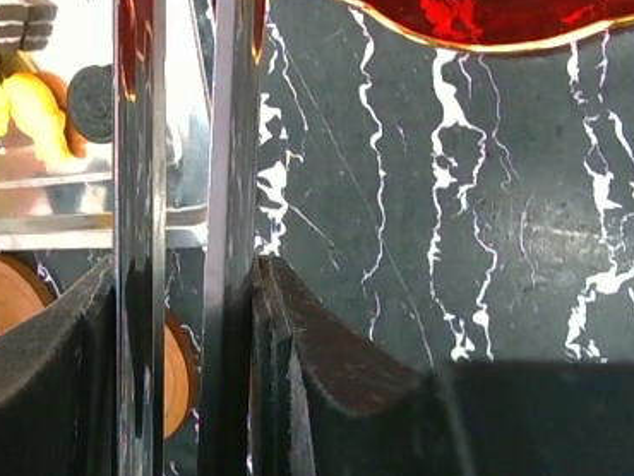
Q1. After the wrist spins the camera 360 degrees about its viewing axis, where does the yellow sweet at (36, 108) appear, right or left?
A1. left

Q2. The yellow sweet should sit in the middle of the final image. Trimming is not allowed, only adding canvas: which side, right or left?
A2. left

